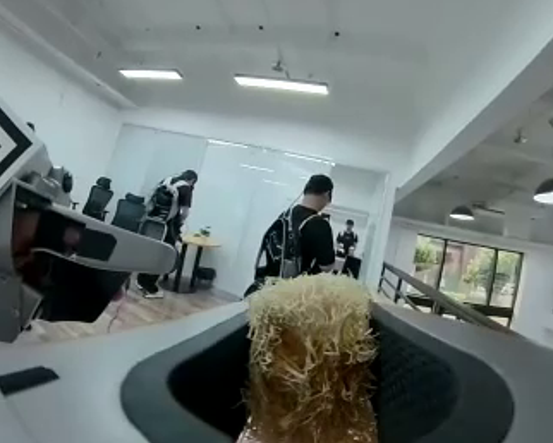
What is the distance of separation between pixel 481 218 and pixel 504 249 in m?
1.101

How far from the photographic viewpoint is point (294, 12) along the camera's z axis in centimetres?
244.2

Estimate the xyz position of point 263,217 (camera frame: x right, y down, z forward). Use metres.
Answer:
(-0.195, -0.062, 3.897)

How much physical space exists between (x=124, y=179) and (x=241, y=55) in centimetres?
301.4

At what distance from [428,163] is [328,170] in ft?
5.766

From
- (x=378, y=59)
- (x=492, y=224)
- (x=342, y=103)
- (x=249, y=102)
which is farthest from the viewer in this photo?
(x=492, y=224)

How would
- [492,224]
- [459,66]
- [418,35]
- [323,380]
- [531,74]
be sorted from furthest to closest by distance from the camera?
[492,224]
[418,35]
[459,66]
[531,74]
[323,380]

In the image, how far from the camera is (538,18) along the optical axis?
538mm

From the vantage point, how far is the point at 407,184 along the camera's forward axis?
3054 mm

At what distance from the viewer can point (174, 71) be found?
3.141 metres

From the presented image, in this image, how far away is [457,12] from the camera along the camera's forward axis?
1.448 m

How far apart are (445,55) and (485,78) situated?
3.671ft

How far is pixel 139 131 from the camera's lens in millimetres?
4561

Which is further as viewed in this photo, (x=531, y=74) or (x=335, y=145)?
(x=335, y=145)

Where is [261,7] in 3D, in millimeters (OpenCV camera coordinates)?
(-266, -2516, 2490)

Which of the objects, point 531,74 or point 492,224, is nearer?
point 531,74

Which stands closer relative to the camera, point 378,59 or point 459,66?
point 459,66

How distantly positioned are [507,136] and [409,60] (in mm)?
1997

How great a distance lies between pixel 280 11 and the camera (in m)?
2.472

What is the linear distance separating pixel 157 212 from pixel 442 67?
3394 mm

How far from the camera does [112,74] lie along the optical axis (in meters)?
3.893

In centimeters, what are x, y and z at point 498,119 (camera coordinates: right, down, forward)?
(132.9, -58.3, 112.9)

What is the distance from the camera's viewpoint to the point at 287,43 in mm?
2970
